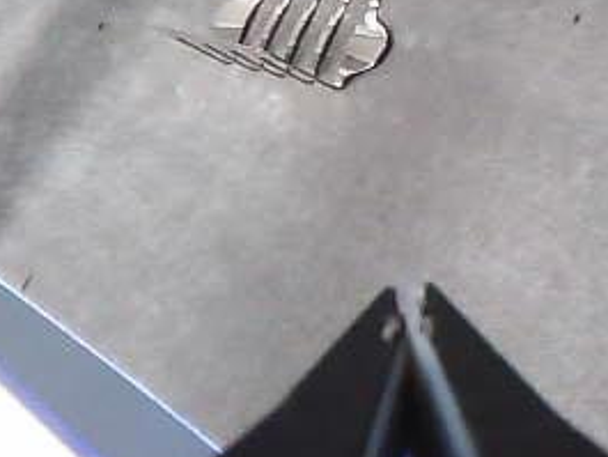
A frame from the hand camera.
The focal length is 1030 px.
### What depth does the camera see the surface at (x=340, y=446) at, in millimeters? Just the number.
91

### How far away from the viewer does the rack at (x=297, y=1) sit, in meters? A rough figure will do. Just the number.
0.54

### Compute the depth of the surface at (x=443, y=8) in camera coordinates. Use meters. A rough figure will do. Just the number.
0.50

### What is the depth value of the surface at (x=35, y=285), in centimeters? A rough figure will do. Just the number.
58

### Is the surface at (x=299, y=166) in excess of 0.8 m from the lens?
No.

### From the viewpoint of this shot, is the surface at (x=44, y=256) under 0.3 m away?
No.

